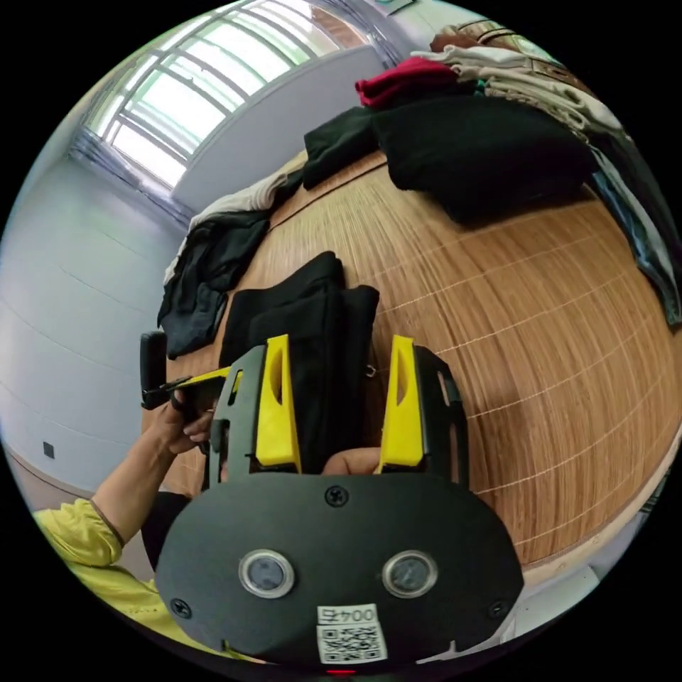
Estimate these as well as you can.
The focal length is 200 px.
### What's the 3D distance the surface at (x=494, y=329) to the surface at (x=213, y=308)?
0.608 m

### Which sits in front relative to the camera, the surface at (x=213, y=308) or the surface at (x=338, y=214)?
The surface at (x=338, y=214)

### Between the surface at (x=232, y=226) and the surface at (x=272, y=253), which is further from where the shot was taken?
The surface at (x=232, y=226)

